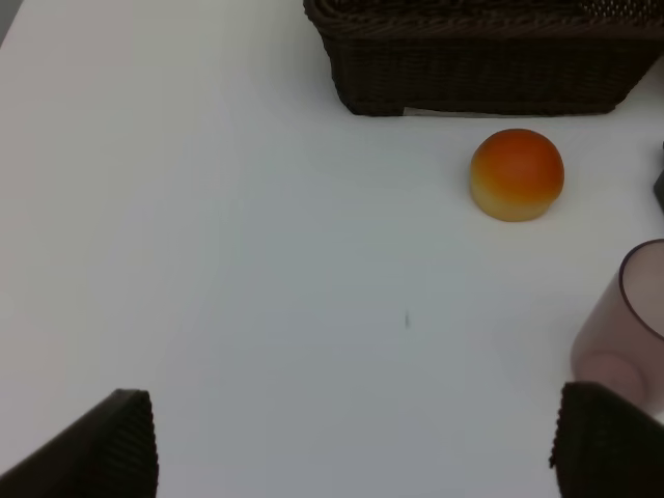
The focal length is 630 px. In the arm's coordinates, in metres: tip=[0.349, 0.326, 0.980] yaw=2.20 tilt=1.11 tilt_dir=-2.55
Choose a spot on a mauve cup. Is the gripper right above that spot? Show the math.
Mauve cup: pixel (628, 322)
Spot straight below the gripper: below the image
Error right in the image ~ 0.148 m
Error up in the image ~ 0.115 m
Image right, in the arm's axes = (cos(yaw), sin(yaw)) = (cos(2.20), sin(2.20)) = (-0.589, 0.808)
Image up, in the arm's axes = (-sin(yaw), cos(yaw)) = (-0.808, -0.589)
Move = error right * image right + error up * image up = 0.148 * (-0.589, 0.808) + 0.115 * (-0.808, -0.589) = (-0.180, 0.052) m
Goal = tip + move = (0.349, 0.326) + (-0.180, 0.052) = (0.169, 0.378) m
Length of the move = sqrt((-0.180)**2 + 0.052**2) = 0.187 m
Lined up (within 0.02 m)? 0.187 >= 0.02, so no
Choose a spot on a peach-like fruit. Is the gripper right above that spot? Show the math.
Peach-like fruit: pixel (517, 173)
Spot straight below the gripper: below the image
Error right in the image ~ 0.137 m
Error up in the image ~ 0.269 m
Image right, in the arm's axes = (cos(yaw), sin(yaw)) = (cos(2.20), sin(2.20)) = (-0.589, 0.808)
Image up, in the arm's axes = (-sin(yaw), cos(yaw)) = (-0.808, -0.589)
Move = error right * image right + error up * image up = 0.137 * (-0.589, 0.808) + 0.269 * (-0.808, -0.589) = (-0.298, -0.048) m
Goal = tip + move = (0.349, 0.326) + (-0.298, -0.048) = (0.051, 0.278) m
Length of the move = sqrt((-0.298)**2 + (-0.048)**2) = 0.302 m
Lined up (within 0.02 m)? 0.302 >= 0.02, so no
